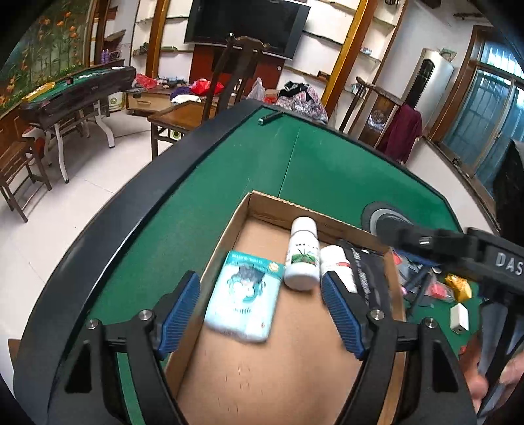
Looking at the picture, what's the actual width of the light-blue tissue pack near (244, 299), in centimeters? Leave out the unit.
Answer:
5.3
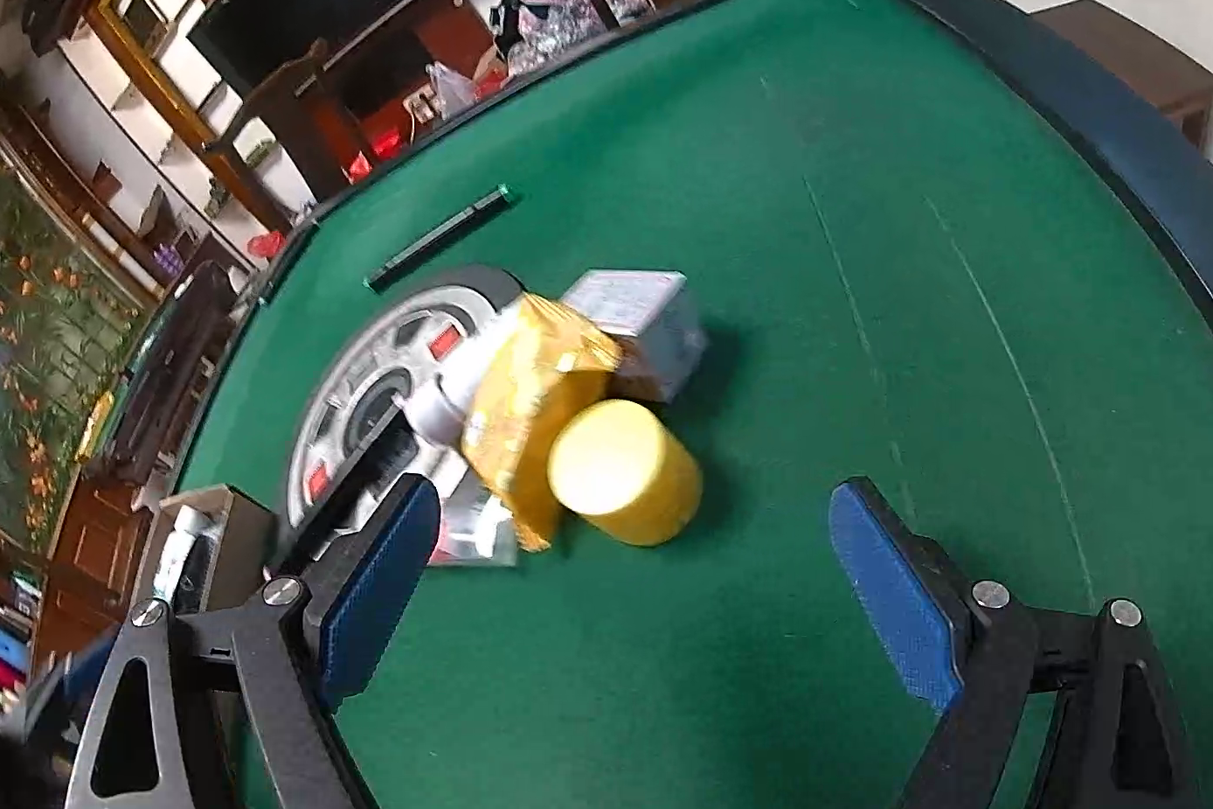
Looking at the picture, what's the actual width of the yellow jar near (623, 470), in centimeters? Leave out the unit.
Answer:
5.3
